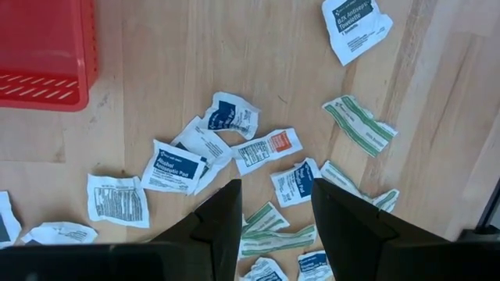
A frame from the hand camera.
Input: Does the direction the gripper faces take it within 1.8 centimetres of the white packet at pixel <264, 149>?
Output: no
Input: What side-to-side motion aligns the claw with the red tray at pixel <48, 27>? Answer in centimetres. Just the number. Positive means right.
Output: -15.3
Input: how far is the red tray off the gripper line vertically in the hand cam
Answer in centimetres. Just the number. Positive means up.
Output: 7.1
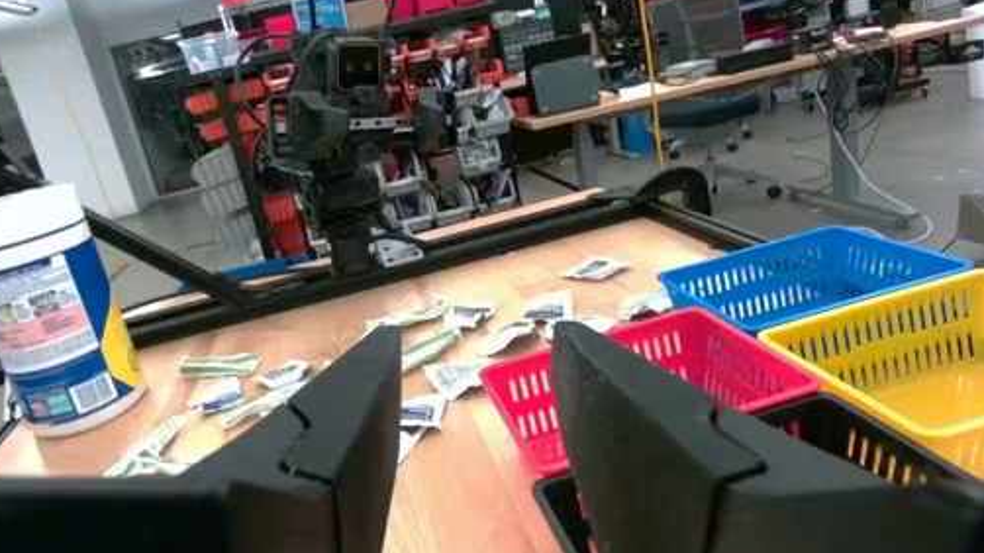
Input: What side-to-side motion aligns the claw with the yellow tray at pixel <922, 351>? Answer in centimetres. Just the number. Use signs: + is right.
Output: 29.4
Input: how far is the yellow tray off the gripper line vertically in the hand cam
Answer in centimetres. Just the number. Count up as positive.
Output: -14.0
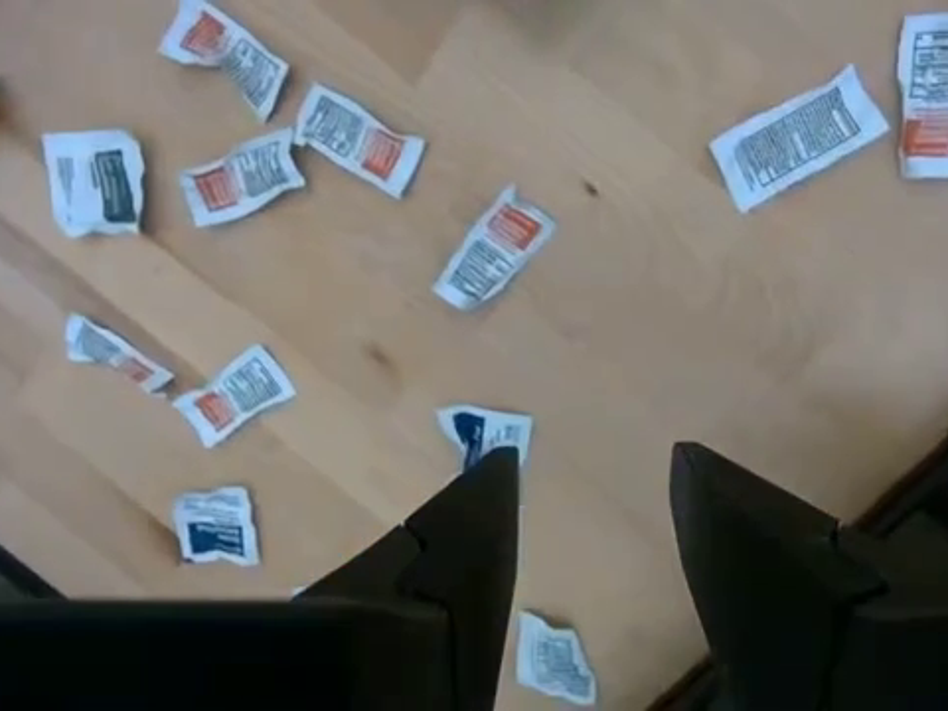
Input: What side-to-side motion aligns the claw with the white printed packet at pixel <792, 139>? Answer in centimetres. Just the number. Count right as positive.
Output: 9.7
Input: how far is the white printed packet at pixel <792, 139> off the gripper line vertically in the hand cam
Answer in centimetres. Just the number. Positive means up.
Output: 4.8
